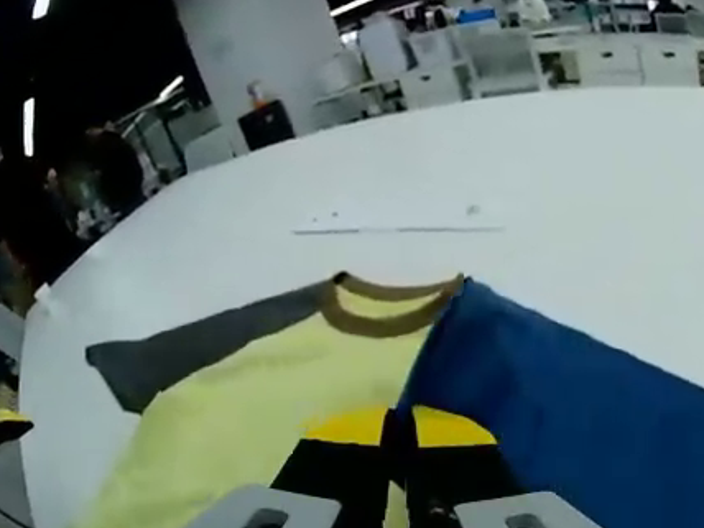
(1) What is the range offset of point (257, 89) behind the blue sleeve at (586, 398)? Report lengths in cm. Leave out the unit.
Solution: 237
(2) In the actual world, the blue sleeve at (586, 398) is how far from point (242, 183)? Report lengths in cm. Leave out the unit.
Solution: 94
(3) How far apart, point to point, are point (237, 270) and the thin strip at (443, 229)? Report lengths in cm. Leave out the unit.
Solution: 28
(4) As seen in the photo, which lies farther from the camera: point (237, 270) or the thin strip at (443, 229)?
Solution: point (237, 270)
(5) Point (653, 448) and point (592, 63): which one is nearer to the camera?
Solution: point (653, 448)
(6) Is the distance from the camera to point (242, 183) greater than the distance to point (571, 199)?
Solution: yes
